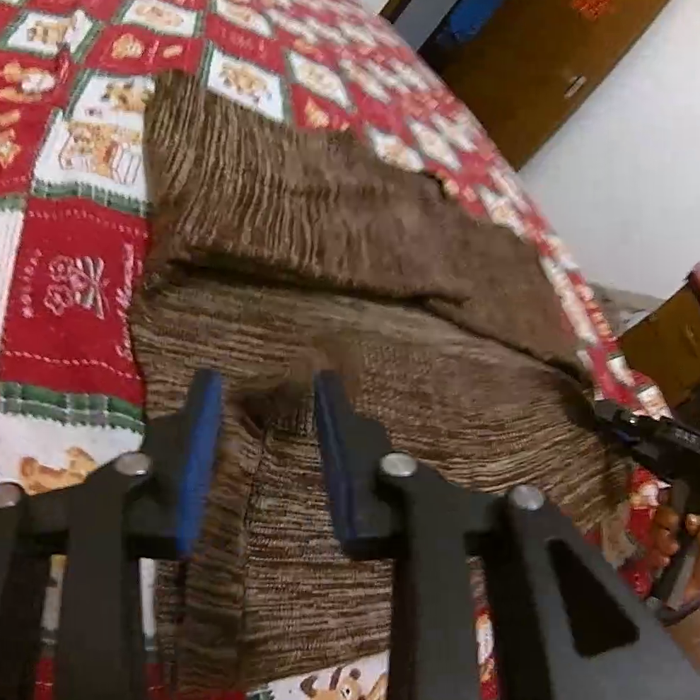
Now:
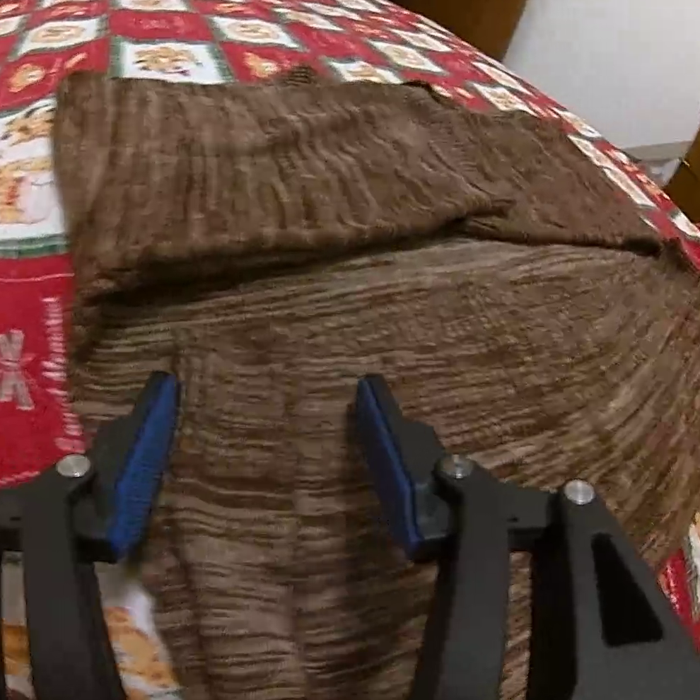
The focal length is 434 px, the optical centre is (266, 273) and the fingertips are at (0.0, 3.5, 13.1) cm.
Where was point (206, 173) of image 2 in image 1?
[260, 197]
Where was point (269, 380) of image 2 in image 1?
[264, 354]
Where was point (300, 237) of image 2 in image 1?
[312, 270]
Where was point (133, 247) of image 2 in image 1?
[205, 235]
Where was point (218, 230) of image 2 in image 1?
[258, 243]
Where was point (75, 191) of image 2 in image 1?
[165, 174]
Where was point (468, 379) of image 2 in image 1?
[390, 403]
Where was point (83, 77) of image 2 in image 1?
[183, 76]
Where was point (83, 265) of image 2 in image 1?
[168, 234]
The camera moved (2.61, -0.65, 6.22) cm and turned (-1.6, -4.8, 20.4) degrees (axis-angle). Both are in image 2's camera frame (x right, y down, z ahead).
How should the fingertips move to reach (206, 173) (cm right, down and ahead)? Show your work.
Match in image 1: (260, 197)
Lens distortion: small
Without the rotation = (260, 197) rotated by (1.6, 4.8, -20.4) degrees = (267, 185)
Parallax in x = 267 − 206 = 61 px
Pixels from centre = 267 − 266 = 1 px
Depth = (focal length × move right − pixels from centre × move ahead) / parallax = (434 × 2.61 − 1 × 6.22) / 61 = (1132.74 − 6.22) / 61 = 1126.52 / 61 = 18.5 cm
Right of the camera ≈ -2.6 cm
Down from the camera ≈ -4.4 cm
Offset = (right, down, depth) − fingertips = (-2.6, -4.4, 18.5) − (0.0, 3.5, 13.1) = (-2.6, -7.9, 5.4) cm
If I closed now, would that point be between the fingertips? no
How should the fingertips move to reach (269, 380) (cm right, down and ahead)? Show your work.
Match in image 1: (264, 354)
Lens distortion: small
Without the rotation = (264, 354) rotated by (1.6, 4.8, -20.4) degrees = (326, 331)
Parallax in x = 326 − 269 = 57 px
Pixels from centre = 326 − 266 = 60 px
Depth = (focal length × move right − pixels from centre × move ahead) / parallax = (434 × 2.61 − 60 × 6.22) / 57 = (1132.74 − 373.2) / 57 = 759.54 / 57 = 13.3 cm
Right of the camera = (x − centre x) × depth / focal length = (269 − 266) × 13.3 / 434 = 0.1 cm
Down from the camera = (y − centre y) × depth / focal length = (380 − 273) × 13.3 / 434 = 3.3 cm
Offset = (right, down, depth) − fingertips = (0.1, 3.3, 13.3) − (0.0, 3.5, 13.1) = (0.1, -0.2, 0.2) cm
If I closed now, would that point be between the fingertips? yes
